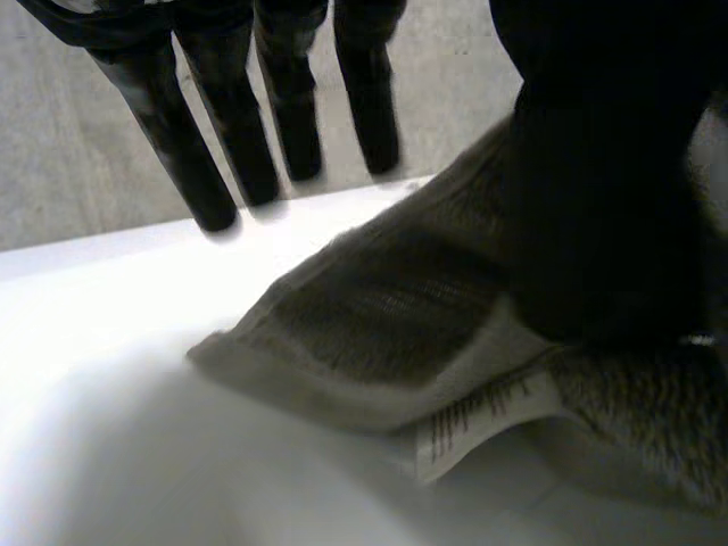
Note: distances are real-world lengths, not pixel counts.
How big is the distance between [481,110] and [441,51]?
151mm

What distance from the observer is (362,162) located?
0.72 m

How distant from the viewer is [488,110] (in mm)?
882

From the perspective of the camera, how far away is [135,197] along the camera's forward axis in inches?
20.79

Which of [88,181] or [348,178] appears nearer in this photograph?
[88,181]

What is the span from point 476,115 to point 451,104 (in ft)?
0.24

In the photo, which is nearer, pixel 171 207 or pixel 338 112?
pixel 171 207

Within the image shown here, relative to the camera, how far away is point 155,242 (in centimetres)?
43.9

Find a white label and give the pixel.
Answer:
[473,421]

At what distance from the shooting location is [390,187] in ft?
2.33

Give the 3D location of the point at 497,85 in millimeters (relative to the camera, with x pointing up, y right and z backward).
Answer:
(380, 263, -883)

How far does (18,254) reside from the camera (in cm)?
44.6

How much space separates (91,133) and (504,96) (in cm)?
74.6

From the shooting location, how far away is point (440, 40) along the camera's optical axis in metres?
0.77

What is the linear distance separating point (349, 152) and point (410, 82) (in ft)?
0.56

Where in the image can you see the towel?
(375, 319)

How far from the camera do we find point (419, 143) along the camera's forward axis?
0.79 metres

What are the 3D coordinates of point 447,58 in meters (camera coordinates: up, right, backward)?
(0.387, 0.146, -0.787)

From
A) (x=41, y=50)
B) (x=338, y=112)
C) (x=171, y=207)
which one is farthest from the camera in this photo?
(x=338, y=112)
